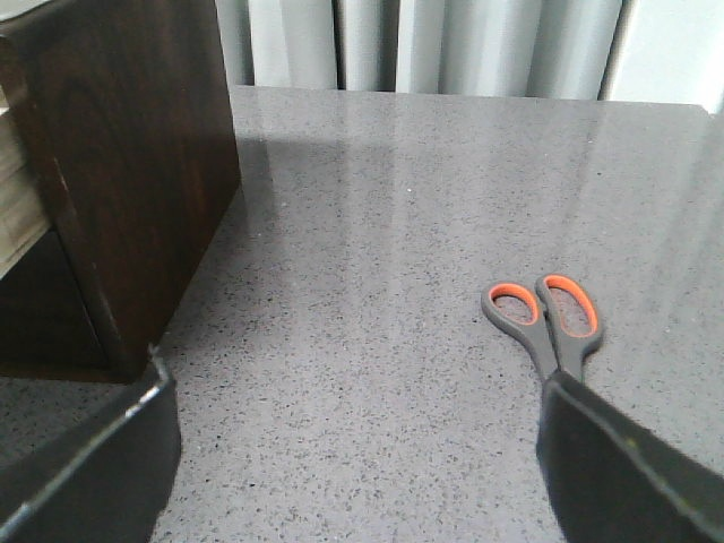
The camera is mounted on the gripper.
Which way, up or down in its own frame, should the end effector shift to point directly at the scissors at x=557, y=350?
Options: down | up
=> down
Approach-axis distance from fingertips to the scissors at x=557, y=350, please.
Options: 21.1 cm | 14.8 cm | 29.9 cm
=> 21.1 cm
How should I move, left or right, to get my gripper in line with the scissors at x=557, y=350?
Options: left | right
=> right
